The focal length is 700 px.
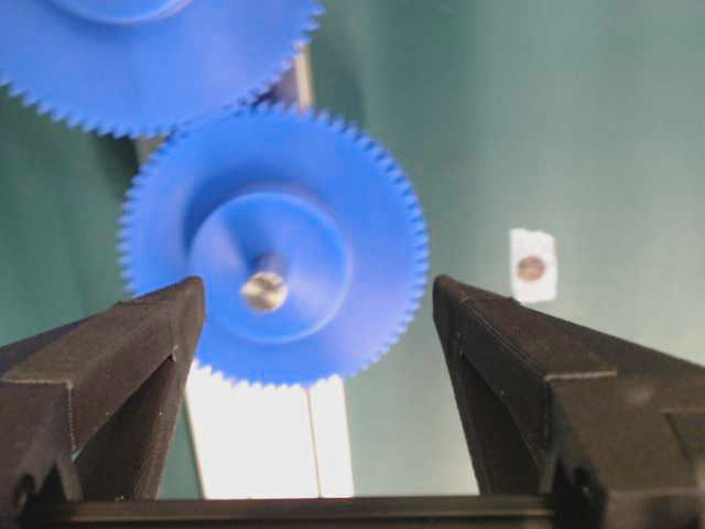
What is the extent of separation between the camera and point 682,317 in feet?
0.976

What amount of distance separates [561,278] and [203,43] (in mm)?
173

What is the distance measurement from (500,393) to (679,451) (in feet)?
0.126

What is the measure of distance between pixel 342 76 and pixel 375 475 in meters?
0.181

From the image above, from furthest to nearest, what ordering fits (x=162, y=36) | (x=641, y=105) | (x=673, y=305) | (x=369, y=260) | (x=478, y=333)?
(x=673, y=305)
(x=641, y=105)
(x=369, y=260)
(x=162, y=36)
(x=478, y=333)

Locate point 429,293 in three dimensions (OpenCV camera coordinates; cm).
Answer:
(3.8, 1.4, 29.4)

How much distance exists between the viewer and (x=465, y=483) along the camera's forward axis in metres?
0.327

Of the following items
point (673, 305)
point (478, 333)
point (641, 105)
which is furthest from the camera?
point (673, 305)

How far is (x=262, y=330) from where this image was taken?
23.2cm

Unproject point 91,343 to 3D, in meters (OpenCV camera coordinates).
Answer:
(-0.042, 0.014, 0.118)

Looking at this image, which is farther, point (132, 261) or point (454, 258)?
point (454, 258)

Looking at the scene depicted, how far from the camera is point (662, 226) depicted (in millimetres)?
284

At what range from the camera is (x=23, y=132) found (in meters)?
0.274

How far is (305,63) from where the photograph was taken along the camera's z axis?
0.861ft

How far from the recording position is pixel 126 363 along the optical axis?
12.3 cm

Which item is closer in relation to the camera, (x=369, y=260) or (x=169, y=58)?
(x=169, y=58)

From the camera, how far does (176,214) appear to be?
0.228 meters

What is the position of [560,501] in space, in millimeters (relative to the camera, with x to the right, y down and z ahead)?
(28, 30, 88)

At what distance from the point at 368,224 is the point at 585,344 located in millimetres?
124

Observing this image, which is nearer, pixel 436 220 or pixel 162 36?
pixel 162 36

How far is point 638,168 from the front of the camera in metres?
0.275

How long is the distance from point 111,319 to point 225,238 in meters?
0.093
